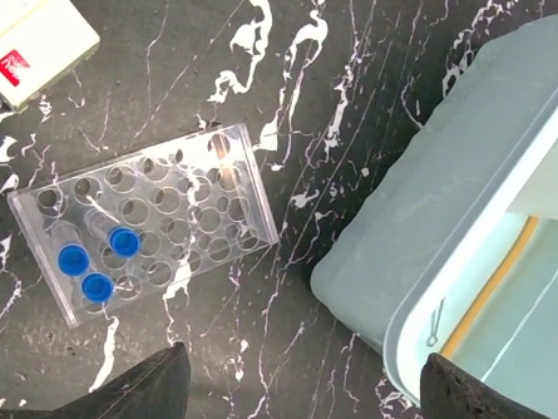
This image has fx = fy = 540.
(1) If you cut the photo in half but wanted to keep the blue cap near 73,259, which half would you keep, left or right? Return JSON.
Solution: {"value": "left"}
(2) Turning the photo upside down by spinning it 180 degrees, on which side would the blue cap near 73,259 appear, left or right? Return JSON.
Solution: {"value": "right"}
